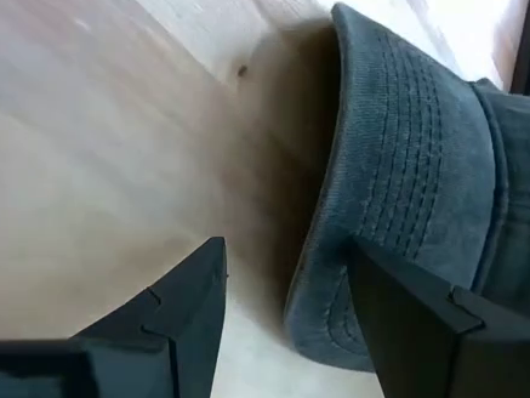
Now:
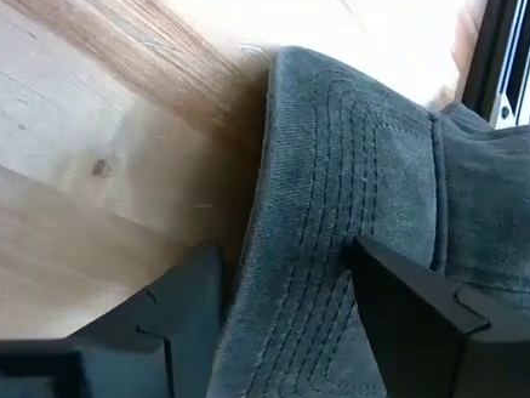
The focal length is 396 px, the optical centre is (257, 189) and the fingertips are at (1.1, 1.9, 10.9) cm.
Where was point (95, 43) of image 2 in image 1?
out of view
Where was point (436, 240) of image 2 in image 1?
[496, 171]
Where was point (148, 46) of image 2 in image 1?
out of view
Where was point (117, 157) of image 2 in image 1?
[253, 67]
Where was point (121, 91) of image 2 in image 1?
[258, 17]
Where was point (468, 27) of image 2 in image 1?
[506, 42]
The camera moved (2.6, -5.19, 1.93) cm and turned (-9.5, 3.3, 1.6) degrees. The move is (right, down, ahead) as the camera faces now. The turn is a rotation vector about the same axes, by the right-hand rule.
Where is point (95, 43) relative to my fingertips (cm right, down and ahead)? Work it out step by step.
In image 1: out of view, so can't triangulate
Estimated depth: about 9.3 cm
Right of the camera = (x - centre x) * depth / focal length = (95 - 257) * 9.3 / 396 = -3.8 cm
Down from the camera = (y - centre y) * depth / focal length = (43 - 189) * 9.3 / 396 = -3.4 cm
Offset = (right, down, depth) - fingertips = (-3.8, -3.4, 9.3) - (1.1, 1.9, 10.9) = (-4.9, -5.3, -1.6) cm
Would the fingertips close on that exact spot? no
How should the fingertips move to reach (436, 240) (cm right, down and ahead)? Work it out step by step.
In image 1: (496, 171)
Lens distortion: small
Corrected for the turn = (496, 171) rotated by (9.5, -3.3, -1.6) degrees = (469, 99)
Shift in y = 99 - 240 = -141 px
Pixels from centre = 99 - 189 = -90 px
Depth = (focal length * move down - pixels from centre * move ahead) / shift = (396 * (-5.19) - (-90) * 1.93) / (-141) = (-2055.24 - (-173.7)) / (-141) = -1881.54 / (-141) = 13.3 cm
Right of the camera = (x - centre x) * depth / focal length = (436 - 257) * 13.3 / 396 = 6.0 cm
Down from the camera = (y - centre y) * depth / focal length = (240 - 189) * 13.3 / 396 = 1.7 cm
Offset = (right, down, depth) - fingertips = (6.0, 1.7, 13.3) - (1.1, 1.9, 10.9) = (4.9, -0.2, 2.4) cm
Would the fingertips close on that exact spot? no
